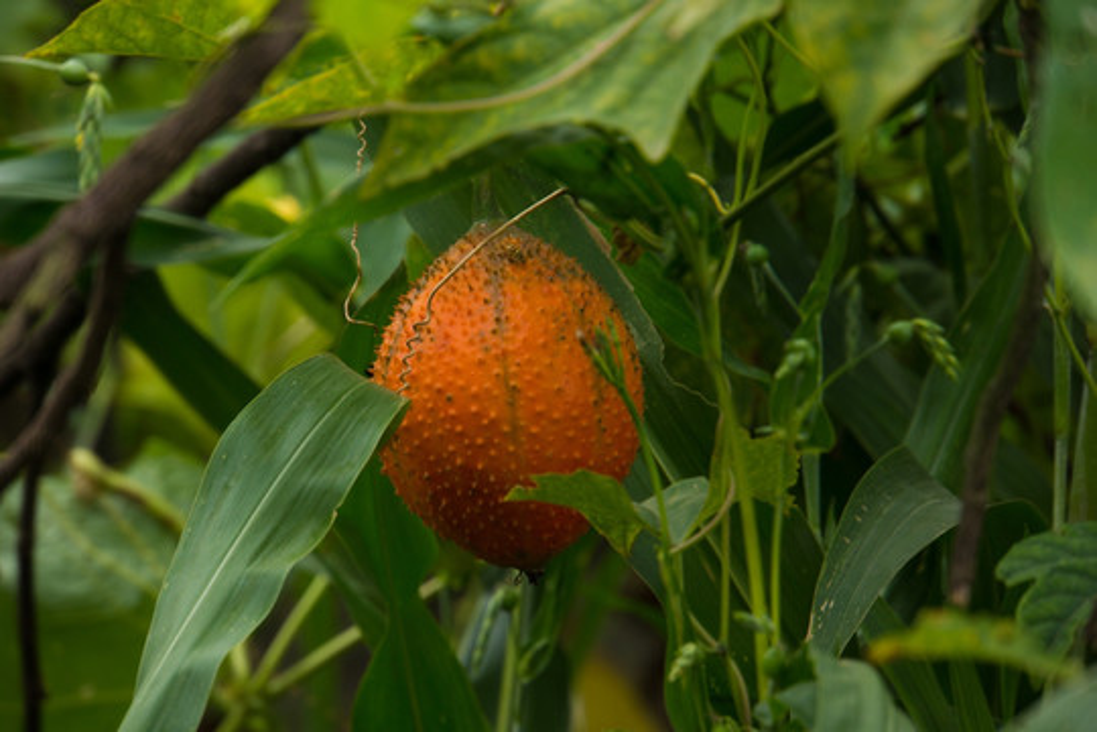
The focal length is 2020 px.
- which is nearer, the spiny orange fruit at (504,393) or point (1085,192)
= point (1085,192)
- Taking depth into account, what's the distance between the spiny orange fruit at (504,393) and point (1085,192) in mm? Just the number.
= 263
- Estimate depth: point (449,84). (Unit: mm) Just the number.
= 648
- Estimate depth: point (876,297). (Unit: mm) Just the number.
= 1169
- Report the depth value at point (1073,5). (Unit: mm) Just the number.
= 616
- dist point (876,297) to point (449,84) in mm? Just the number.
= 568
